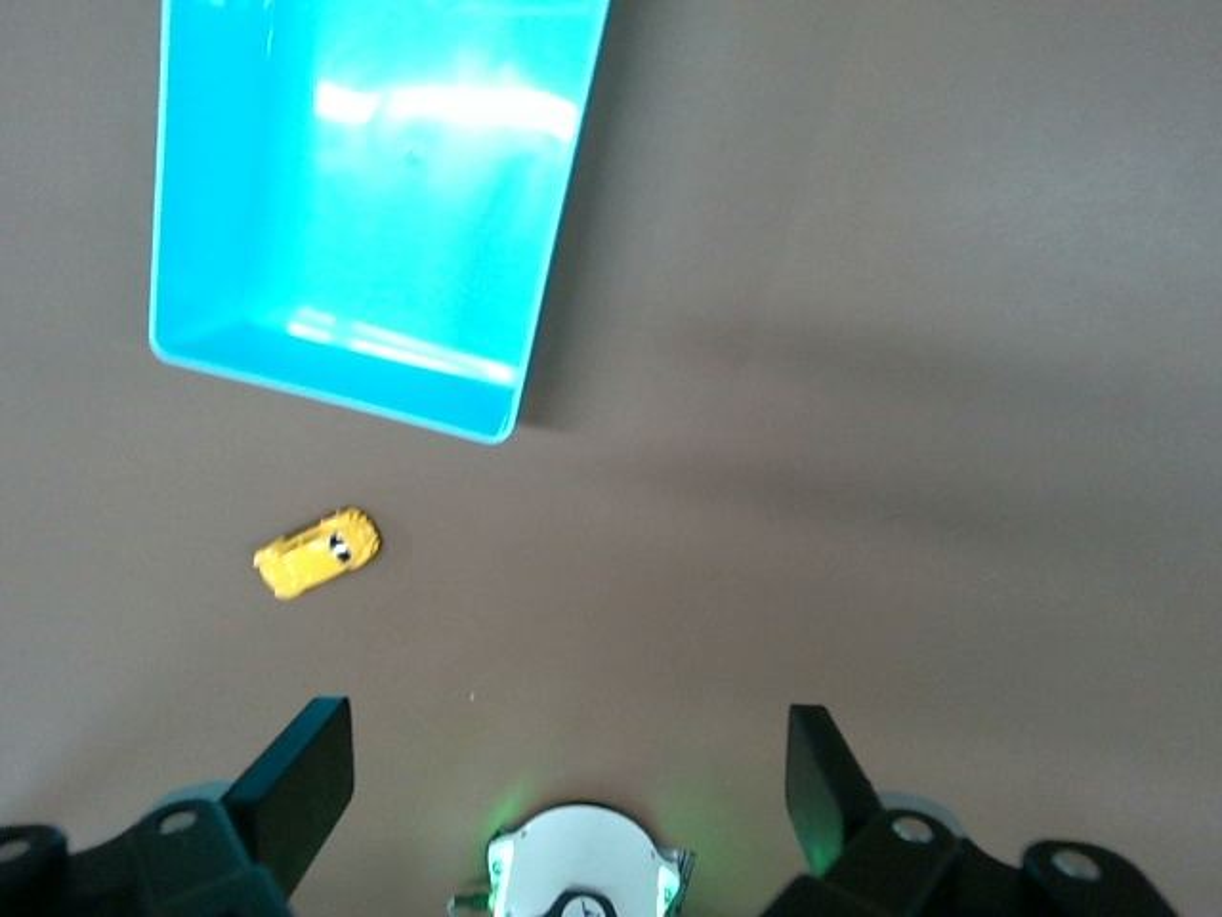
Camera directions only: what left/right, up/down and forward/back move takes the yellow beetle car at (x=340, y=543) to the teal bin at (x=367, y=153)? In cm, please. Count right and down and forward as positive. (+4.5, -28.4, -7.2)
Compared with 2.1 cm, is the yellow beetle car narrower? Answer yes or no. no
